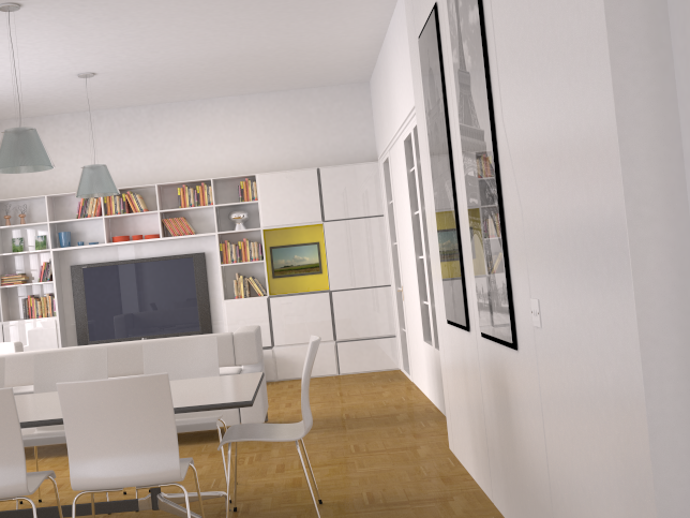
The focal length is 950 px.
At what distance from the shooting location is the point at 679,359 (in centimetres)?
255

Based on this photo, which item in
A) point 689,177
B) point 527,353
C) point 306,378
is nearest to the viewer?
point 689,177

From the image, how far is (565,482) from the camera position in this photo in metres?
3.45

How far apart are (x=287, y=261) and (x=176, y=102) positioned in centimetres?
240

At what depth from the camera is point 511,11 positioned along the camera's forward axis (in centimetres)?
354

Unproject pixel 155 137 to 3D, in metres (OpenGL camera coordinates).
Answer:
(-2.34, 1.50, -11.60)

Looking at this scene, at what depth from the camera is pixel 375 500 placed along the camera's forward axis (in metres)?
5.24

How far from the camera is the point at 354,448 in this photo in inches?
265

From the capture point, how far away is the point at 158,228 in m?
11.5

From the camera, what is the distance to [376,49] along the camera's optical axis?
9986 mm

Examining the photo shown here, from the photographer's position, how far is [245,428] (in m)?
5.03

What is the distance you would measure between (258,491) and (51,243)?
6.50 metres

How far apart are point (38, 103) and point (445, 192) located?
687 cm

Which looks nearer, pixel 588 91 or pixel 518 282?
pixel 588 91

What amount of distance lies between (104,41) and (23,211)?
3.82m

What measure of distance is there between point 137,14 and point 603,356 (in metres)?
5.86

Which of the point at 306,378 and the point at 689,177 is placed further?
the point at 306,378

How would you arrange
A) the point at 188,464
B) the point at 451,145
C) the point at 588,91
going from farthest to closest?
the point at 451,145 → the point at 188,464 → the point at 588,91

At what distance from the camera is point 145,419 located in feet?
13.0

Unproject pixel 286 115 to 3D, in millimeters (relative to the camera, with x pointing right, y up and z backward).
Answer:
(-721, 1768, -11673)

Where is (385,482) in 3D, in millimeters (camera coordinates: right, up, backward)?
(235, -1317, -5649)

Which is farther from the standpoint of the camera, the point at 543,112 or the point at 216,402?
the point at 216,402

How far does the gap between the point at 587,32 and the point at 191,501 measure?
341 cm
